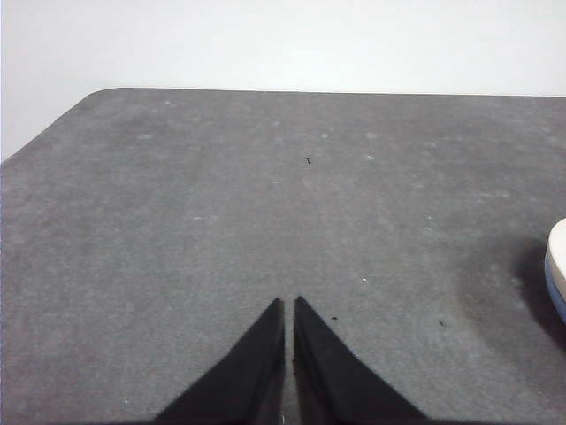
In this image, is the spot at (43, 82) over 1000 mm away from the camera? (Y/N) N
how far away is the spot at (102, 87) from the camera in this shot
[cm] 69.2 cm
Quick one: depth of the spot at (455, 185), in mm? 441 mm
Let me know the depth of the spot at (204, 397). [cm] 7.3 cm
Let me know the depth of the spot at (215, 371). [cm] 8.2 cm
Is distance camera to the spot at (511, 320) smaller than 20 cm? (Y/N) N
